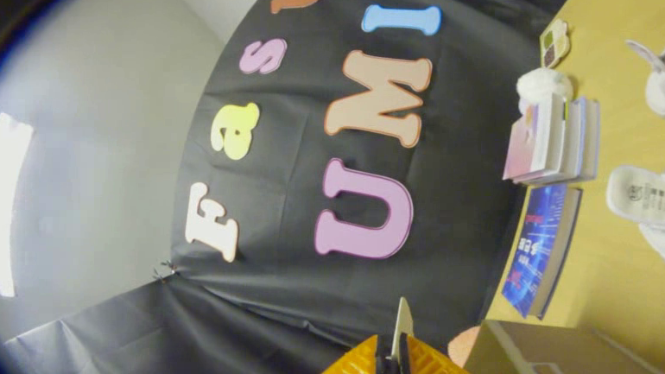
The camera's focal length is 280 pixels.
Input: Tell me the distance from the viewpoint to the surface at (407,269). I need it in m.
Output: roughly 0.809m
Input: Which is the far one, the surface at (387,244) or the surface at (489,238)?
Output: the surface at (387,244)
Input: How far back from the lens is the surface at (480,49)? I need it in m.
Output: roughly 0.761m
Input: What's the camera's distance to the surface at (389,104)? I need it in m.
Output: roughly 0.864m
